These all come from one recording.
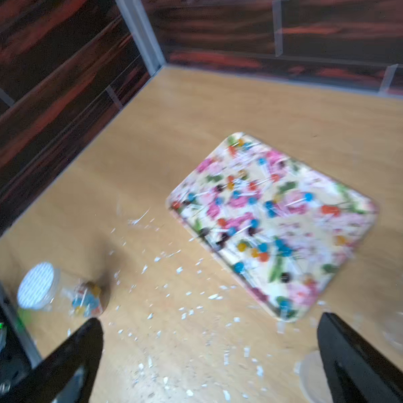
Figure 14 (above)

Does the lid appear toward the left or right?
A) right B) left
B
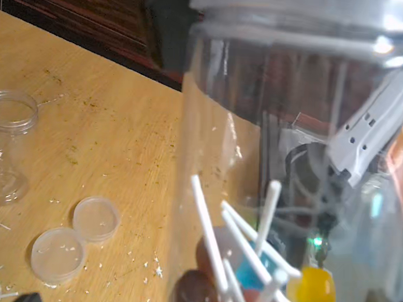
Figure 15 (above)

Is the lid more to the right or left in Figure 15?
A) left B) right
A
